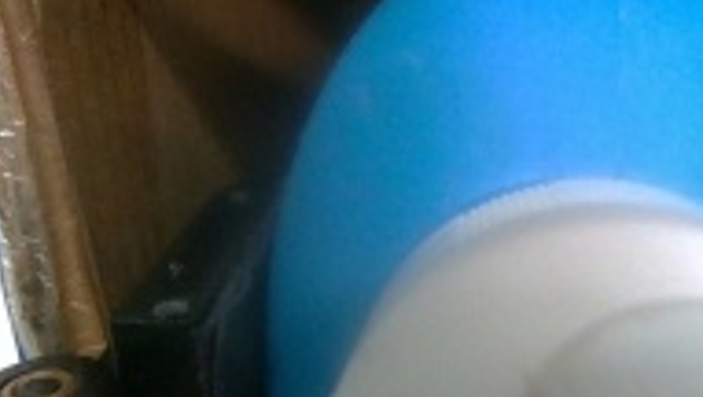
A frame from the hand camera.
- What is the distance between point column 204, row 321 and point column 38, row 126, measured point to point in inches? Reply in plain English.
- The distance is about 0.8 inches.
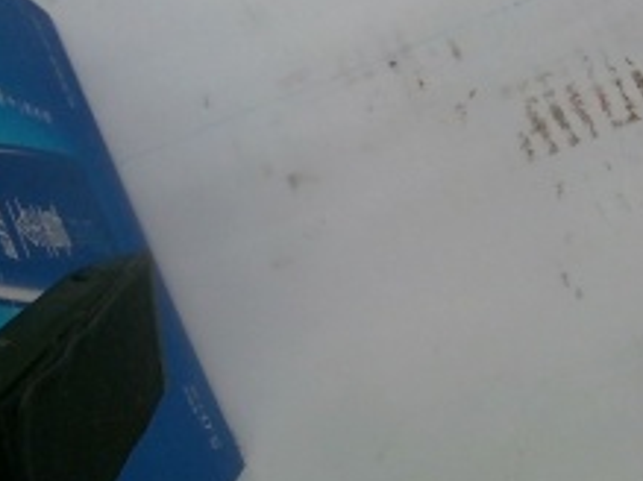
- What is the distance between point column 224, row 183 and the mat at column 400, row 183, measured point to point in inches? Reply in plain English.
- The distance is about 3.4 inches.
